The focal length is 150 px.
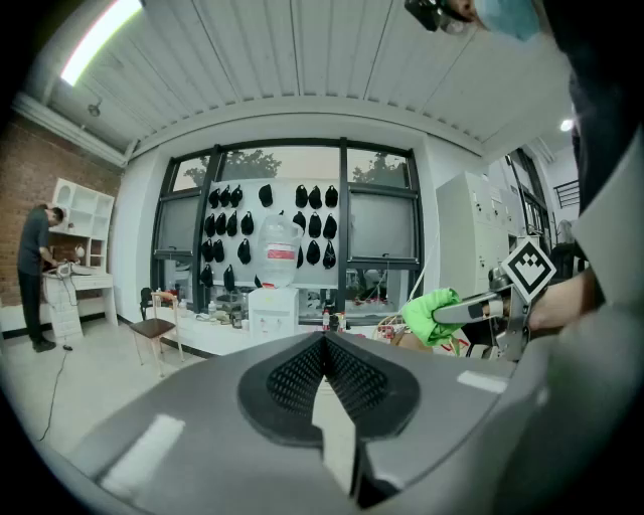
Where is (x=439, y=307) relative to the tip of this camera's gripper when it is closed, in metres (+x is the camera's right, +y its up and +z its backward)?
(0.179, -0.027, -0.088)

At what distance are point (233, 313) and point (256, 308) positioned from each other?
24.79 inches

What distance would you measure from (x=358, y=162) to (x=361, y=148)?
21.4 cm

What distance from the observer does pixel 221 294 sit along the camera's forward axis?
154.7 cm

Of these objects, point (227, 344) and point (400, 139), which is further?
point (400, 139)

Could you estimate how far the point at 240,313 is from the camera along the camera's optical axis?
4.286 ft

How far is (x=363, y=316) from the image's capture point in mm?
1575

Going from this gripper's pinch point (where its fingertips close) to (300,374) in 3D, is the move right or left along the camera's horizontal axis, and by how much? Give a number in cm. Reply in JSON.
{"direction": "left", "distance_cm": 2.0}

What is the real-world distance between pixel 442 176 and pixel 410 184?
0.428m

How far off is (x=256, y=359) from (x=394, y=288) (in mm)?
1804

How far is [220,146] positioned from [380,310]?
2.992 metres

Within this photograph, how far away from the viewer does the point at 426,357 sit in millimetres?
61

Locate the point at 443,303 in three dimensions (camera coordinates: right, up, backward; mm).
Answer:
(192, -74, -195)

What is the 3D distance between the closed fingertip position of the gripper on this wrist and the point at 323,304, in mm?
1600

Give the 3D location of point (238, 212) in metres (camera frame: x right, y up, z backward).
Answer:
(-0.951, 0.509, -1.598)

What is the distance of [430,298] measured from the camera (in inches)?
8.31

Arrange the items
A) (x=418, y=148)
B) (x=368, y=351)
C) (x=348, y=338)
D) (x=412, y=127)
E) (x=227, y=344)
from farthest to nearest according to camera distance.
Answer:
(x=418, y=148)
(x=412, y=127)
(x=227, y=344)
(x=348, y=338)
(x=368, y=351)

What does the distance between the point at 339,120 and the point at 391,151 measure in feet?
2.611

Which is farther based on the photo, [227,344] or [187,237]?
[187,237]

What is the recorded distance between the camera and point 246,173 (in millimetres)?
1650

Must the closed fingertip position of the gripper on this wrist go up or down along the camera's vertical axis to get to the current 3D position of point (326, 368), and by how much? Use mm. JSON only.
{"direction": "down", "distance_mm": 30}

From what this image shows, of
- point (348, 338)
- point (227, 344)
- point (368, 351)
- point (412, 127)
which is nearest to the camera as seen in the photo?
point (368, 351)

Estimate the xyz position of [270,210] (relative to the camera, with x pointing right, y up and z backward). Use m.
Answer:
(-0.567, 0.512, -1.606)

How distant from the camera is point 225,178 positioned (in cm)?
164.5

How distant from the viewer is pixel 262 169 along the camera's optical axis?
1654mm

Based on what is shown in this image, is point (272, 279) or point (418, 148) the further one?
point (418, 148)

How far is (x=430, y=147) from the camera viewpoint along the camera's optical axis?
1314 mm
